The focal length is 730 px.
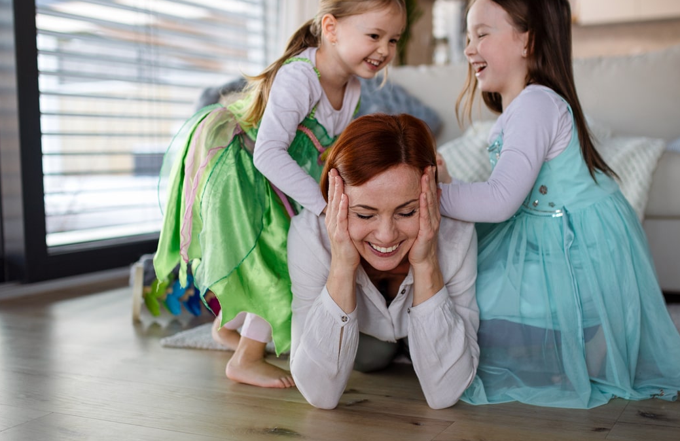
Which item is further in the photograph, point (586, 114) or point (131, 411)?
point (586, 114)

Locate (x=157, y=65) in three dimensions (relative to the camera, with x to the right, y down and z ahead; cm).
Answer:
(-81, -69, 326)

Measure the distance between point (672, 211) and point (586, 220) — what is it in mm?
1059

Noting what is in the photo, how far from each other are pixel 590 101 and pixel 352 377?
5.96 ft

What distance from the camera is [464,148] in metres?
2.57

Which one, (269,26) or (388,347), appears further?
(269,26)

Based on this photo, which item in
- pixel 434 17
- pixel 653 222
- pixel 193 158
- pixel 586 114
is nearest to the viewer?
pixel 193 158

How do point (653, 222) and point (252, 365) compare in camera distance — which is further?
point (653, 222)

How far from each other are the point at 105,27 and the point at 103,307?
1.22 m

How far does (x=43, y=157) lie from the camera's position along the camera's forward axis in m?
2.73

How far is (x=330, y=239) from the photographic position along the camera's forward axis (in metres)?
1.33

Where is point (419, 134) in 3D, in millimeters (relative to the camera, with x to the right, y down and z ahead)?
(146, -157, 1324)

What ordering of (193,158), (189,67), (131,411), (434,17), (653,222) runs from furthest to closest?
1. (434,17)
2. (189,67)
3. (653,222)
4. (193,158)
5. (131,411)

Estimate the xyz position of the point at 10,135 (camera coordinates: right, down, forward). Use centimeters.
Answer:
(-114, -30, 255)

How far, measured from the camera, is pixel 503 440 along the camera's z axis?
118 cm

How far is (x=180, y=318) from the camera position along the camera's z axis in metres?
2.23

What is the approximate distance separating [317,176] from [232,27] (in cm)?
231

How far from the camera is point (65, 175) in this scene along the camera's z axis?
2846mm

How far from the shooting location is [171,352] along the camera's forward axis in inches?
72.2

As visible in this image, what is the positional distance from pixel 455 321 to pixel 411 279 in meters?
0.12

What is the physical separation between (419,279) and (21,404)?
0.80 m

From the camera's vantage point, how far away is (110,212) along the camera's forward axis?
3.07m

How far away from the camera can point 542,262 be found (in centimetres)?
145
